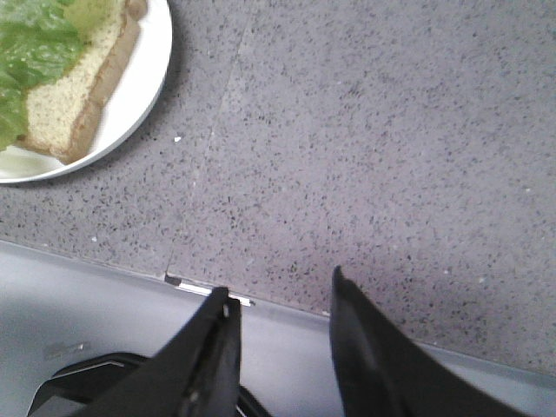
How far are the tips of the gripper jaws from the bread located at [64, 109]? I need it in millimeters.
Around 212 millimeters, I'd say.
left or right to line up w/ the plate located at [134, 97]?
Left, that's it.
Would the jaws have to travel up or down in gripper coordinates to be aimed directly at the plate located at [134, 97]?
It's up in the gripper's frame.
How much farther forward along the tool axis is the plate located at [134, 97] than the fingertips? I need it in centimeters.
18.0 centimeters in the pointing direction.
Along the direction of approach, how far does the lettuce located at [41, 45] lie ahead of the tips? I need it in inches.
About 6.8 inches along the axis.
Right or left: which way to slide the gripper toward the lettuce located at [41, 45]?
That's left.
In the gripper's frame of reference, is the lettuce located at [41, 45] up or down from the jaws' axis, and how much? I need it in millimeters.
You'd move 66 millimeters up.
